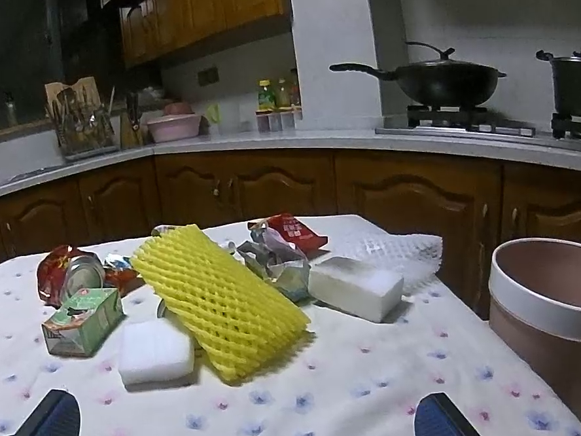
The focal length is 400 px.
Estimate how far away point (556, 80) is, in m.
0.713
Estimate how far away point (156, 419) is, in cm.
25.8
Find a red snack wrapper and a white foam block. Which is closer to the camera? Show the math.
Red snack wrapper: at (288, 222), depth: about 50.9 cm
White foam block: at (365, 290), depth: about 34.0 cm
Comparison: 34.0 < 50.9
Answer: white foam block
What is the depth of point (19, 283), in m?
0.552
